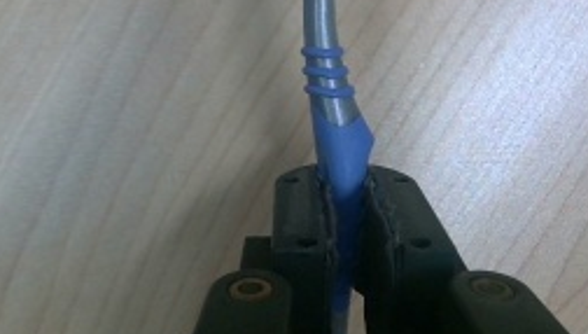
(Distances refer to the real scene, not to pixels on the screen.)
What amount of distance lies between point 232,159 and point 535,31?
0.077 meters

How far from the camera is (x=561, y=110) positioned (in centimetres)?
12.0

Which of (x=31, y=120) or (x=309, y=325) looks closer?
(x=309, y=325)

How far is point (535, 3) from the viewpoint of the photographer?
11.9 centimetres

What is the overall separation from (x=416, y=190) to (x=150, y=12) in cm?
7.4

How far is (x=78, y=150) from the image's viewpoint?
0.122 meters

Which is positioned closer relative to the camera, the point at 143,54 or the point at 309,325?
the point at 309,325

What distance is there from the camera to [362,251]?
95 millimetres

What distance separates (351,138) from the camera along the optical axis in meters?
0.092

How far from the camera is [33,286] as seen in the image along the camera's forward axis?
0.124 metres

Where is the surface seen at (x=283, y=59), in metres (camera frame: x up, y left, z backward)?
(0.025, 0.002, -0.120)

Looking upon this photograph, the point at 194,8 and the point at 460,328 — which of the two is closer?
the point at 460,328

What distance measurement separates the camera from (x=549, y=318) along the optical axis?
0.064 meters

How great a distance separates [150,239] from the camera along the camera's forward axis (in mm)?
123

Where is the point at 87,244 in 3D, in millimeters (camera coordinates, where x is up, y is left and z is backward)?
(-19, 51, -123)

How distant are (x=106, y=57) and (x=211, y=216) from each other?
0.045 meters
